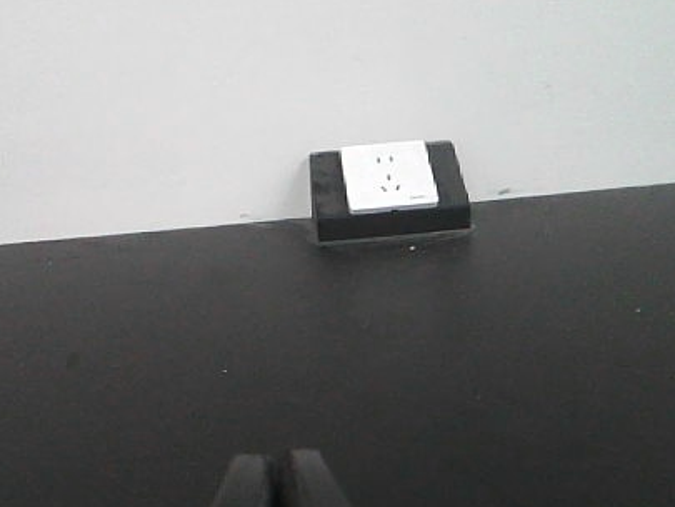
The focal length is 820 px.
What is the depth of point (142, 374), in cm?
55.0
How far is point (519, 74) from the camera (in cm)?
81.9
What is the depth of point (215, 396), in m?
0.510
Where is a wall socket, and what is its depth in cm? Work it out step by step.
Location: (387, 175)
Endpoints: (346, 180), (432, 172)
Apparent size = sqrt((432 - 346)^2 + (180 - 172)^2) = 86 px
Real size ≈ 8.4 cm
Depth = focal length * real size / apparent size = 820 * 8.4 / 86 = 80.1 cm
